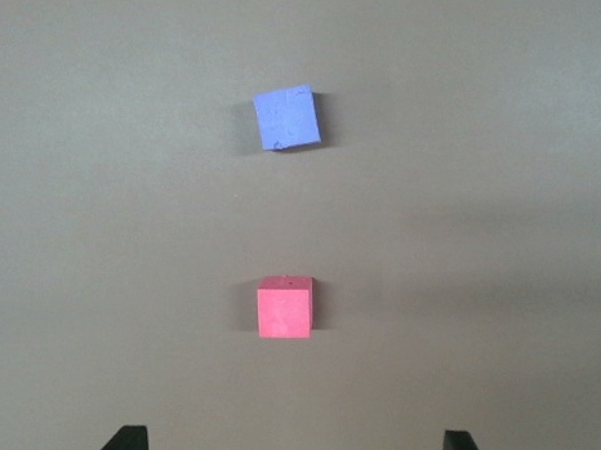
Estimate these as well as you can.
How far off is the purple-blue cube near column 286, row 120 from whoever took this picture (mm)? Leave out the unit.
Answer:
532
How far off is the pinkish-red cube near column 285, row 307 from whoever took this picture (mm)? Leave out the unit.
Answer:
581
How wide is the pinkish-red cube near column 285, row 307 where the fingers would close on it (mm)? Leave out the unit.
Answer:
64
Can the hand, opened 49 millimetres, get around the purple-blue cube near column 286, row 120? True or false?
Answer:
False.
